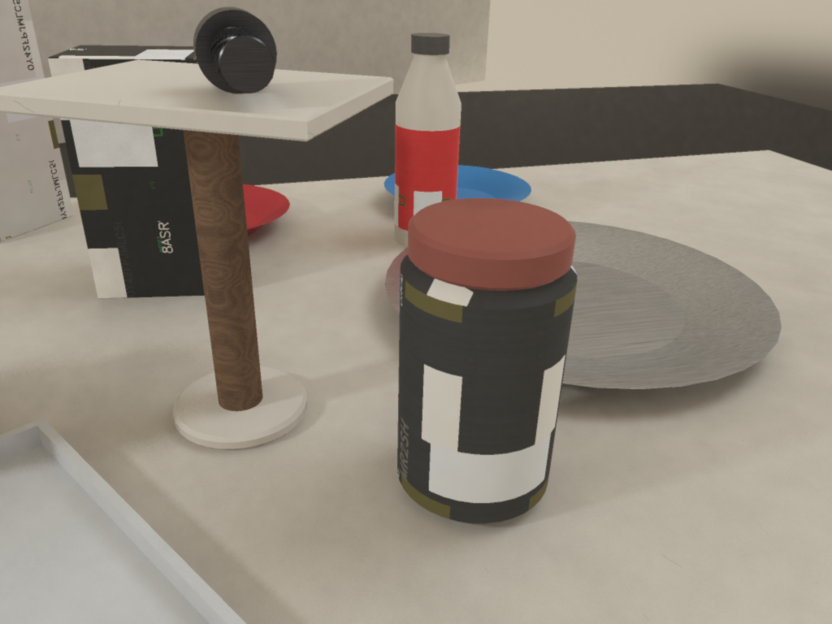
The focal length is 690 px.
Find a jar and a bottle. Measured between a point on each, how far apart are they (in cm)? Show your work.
Jar: at (482, 355), depth ~ 25.8 cm
Bottle: at (426, 132), depth ~ 54.1 cm
Gap in the image plane ~ 15.8 cm
Depth gap = 54.1 - 25.8 = 28.3 cm
Straight-line distance = sqrt(gap in the image plane**2 + depth gap**2) = sqrt(15.8**2 + 28.3**2) = 32.4 cm
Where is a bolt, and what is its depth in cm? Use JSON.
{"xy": [235, 50], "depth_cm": 23.7}
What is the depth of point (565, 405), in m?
0.386
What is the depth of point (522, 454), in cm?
28.4
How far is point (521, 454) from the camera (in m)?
0.283
